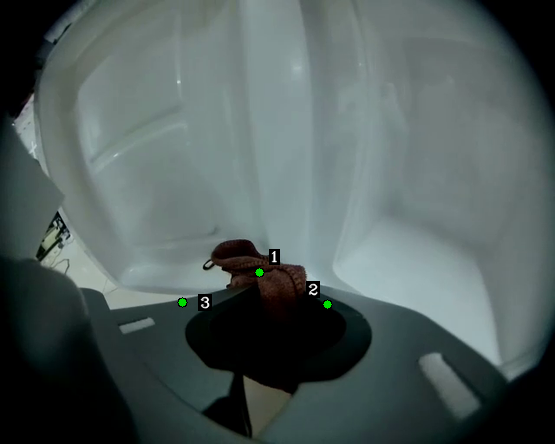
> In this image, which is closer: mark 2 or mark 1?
Mark 2
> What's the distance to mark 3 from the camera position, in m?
0.046 m
